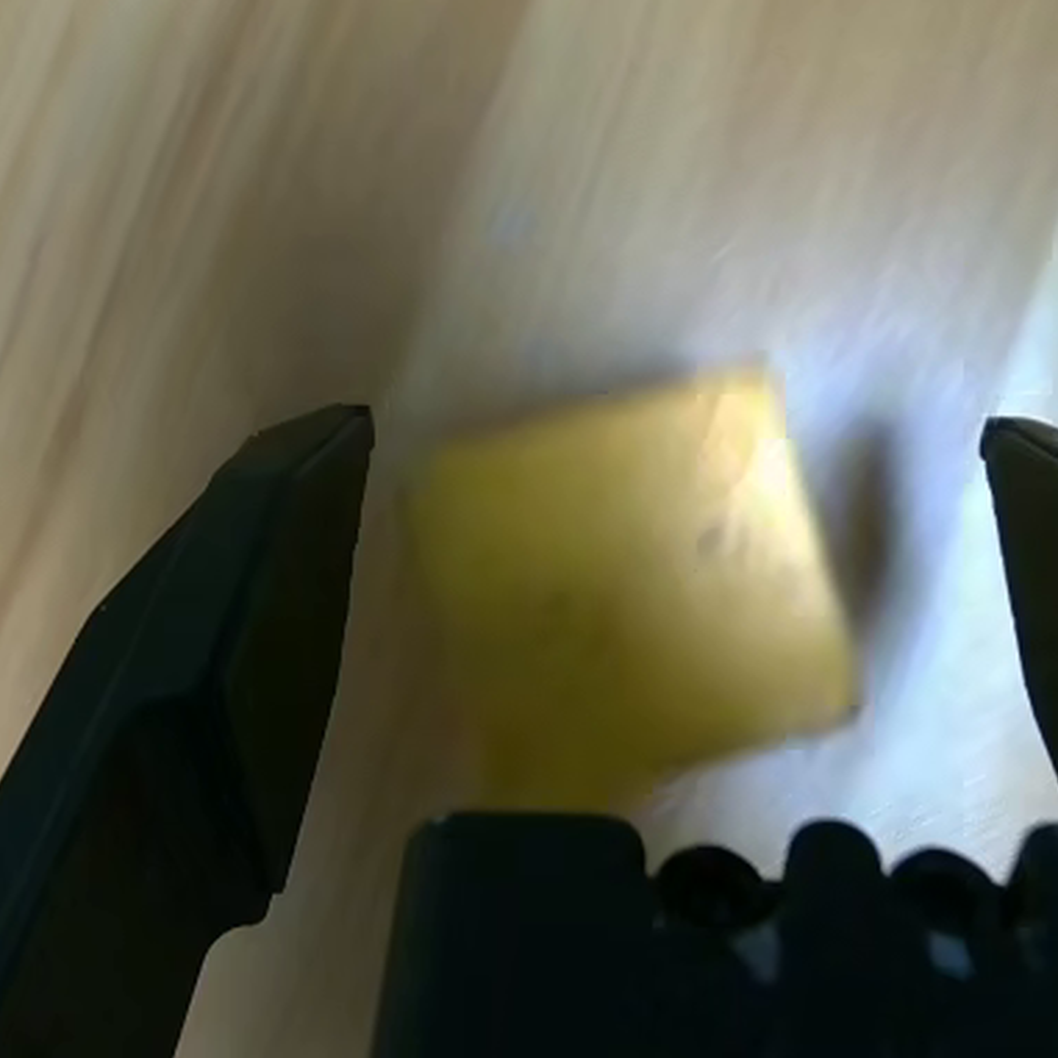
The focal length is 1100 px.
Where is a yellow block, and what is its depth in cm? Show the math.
Pixel: (631, 609)
Endpoints: (446, 650), (823, 546)
Size in the image = √((823 - 446)² + (650 - 546)²) = 391 px
True size ≈ 4.0 cm
Distance from the camera = focal length · true size / size in the image = 1100 · 4.0 / 391 = 11.3 cm
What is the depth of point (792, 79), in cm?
15.2
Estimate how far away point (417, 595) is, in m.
0.147
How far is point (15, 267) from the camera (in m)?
0.147
